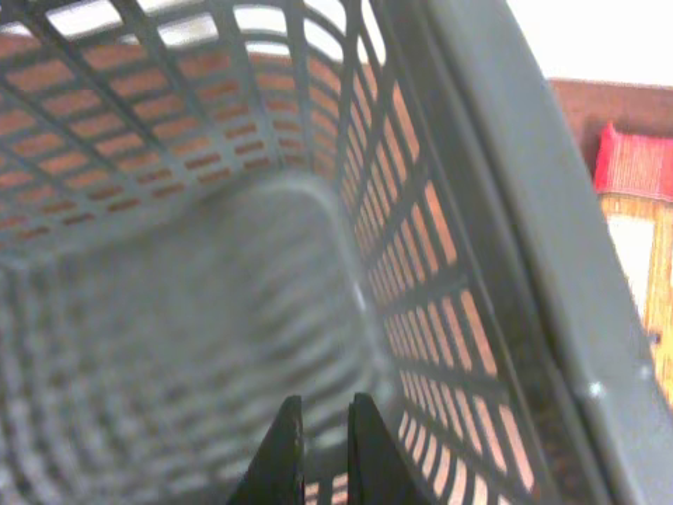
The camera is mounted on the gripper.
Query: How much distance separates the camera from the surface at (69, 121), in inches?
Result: 9.4 inches.
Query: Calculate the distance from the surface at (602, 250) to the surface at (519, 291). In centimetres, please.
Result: 1.9 centimetres.
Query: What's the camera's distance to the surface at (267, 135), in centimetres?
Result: 30.3 centimetres.
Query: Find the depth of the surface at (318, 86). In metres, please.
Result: 0.239 metres.
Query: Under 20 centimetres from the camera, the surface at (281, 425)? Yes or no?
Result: Yes.
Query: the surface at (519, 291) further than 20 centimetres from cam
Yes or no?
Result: No.
